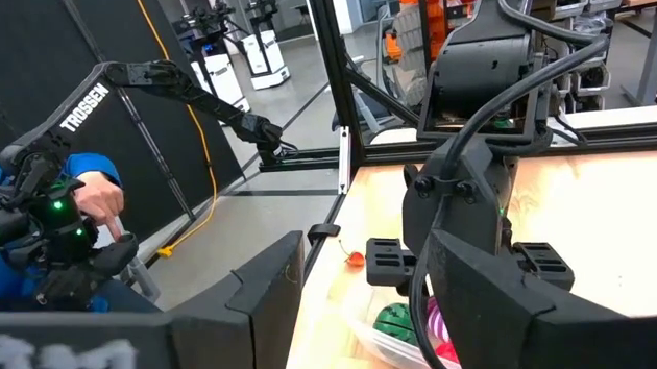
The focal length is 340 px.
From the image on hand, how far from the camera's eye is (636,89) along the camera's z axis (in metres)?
2.251

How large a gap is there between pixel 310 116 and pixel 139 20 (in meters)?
1.793

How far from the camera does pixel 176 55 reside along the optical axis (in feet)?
7.385

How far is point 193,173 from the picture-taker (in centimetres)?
246.2

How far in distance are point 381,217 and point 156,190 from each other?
2.060m

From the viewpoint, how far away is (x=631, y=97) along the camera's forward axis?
221.8 cm

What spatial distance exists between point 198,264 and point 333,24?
5.608 feet

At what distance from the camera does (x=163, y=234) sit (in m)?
2.273

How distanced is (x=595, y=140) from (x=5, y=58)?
7.650ft

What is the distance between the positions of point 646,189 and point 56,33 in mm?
2408

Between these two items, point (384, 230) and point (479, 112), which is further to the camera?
point (384, 230)

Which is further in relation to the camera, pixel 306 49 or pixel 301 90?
pixel 306 49

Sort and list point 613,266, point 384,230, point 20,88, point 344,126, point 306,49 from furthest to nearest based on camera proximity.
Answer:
1. point 306,49
2. point 20,88
3. point 344,126
4. point 384,230
5. point 613,266

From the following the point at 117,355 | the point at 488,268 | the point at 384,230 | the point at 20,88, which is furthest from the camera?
the point at 20,88

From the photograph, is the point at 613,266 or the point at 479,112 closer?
the point at 479,112

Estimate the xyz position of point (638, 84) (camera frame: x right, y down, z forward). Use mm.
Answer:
(1978, -635, 2117)

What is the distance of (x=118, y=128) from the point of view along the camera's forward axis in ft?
6.674

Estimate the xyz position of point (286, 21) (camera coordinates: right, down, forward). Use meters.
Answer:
(-0.645, -2.494, 5.155)

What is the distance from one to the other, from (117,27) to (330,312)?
2220mm

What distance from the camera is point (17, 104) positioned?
1.666m

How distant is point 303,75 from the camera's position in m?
5.058

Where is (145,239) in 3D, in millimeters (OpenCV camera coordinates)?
(-1215, 364, 2238)

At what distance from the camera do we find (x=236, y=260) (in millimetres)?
1908
